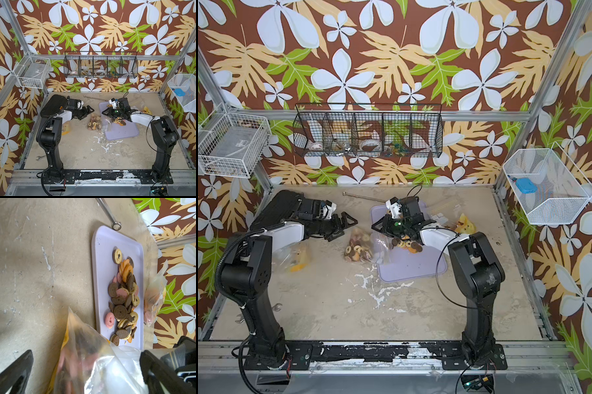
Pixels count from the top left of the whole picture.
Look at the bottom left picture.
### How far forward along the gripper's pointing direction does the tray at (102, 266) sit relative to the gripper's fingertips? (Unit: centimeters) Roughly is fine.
Roughly 15 centimeters

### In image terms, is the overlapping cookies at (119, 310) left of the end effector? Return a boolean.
False

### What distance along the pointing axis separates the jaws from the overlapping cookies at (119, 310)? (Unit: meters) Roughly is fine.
Roughly 0.14 meters

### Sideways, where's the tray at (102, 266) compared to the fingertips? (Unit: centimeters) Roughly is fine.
3 centimeters right

